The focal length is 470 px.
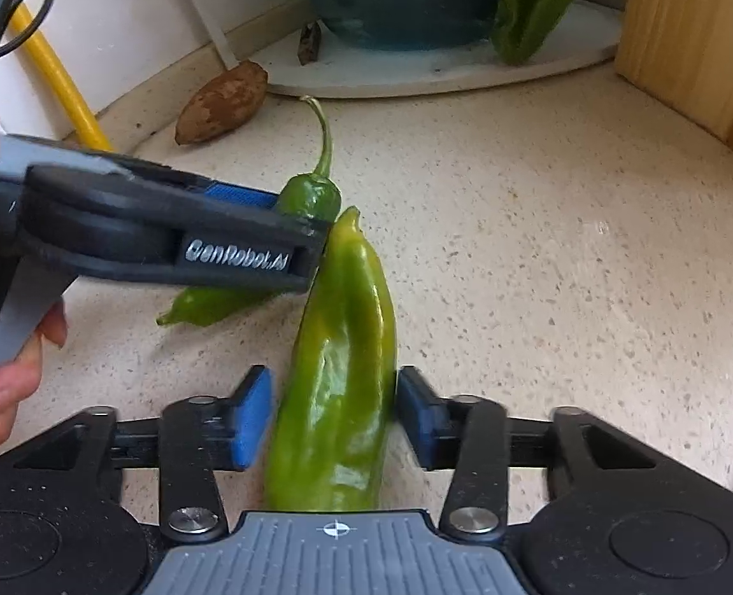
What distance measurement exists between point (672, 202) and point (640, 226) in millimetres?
25

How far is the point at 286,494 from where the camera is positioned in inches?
4.70

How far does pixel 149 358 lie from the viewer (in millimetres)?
210

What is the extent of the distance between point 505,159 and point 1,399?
239 millimetres

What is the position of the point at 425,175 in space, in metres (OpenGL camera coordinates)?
(0.030, 0.062, -0.238)

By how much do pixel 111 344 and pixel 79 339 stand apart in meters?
0.03

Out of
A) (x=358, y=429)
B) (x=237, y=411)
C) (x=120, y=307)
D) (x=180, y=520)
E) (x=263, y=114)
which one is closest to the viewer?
(x=180, y=520)

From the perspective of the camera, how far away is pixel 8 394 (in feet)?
0.36

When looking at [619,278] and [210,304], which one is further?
[210,304]

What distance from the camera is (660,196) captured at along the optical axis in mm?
191

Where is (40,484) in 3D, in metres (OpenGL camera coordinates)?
(-0.049, -0.030, -0.056)

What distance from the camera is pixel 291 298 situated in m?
0.21

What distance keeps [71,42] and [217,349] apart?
0.28 m

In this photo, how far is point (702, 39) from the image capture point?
17.1 cm

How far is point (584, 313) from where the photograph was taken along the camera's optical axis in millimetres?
170

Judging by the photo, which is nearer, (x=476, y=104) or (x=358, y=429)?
(x=358, y=429)

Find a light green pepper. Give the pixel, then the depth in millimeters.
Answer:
(344, 349), 133 millimeters

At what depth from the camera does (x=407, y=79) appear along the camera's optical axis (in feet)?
0.90
